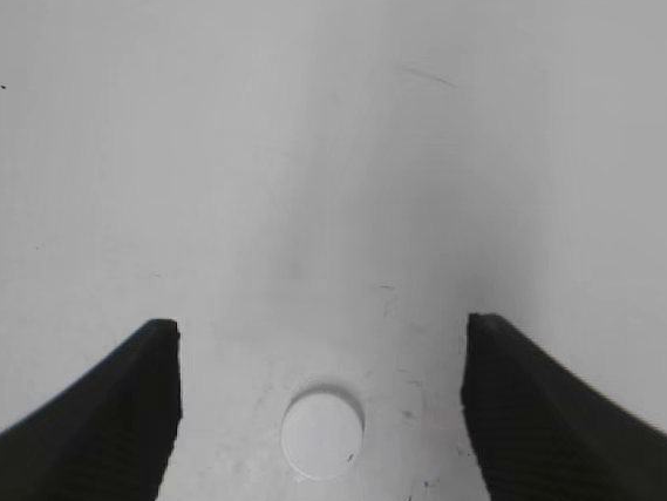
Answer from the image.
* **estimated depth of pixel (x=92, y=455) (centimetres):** 7.9
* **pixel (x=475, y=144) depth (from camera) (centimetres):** 29.0
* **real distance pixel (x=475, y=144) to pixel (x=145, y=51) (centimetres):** 17.6
